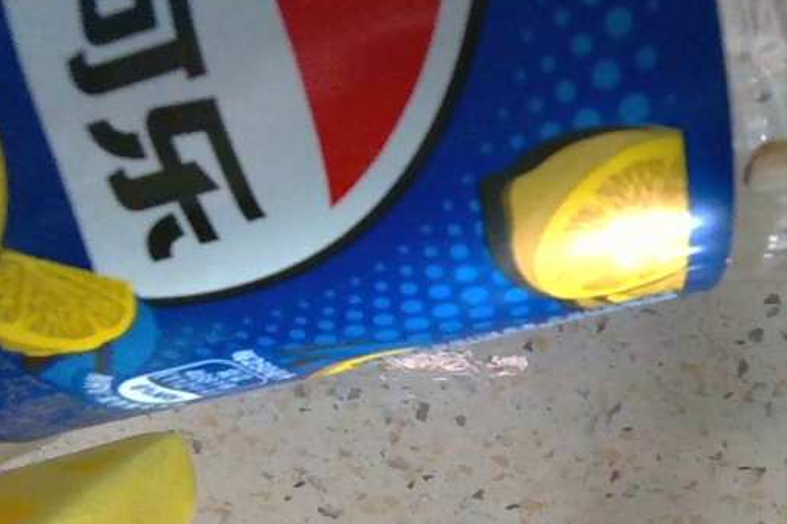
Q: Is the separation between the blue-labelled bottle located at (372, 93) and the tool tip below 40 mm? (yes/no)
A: No.
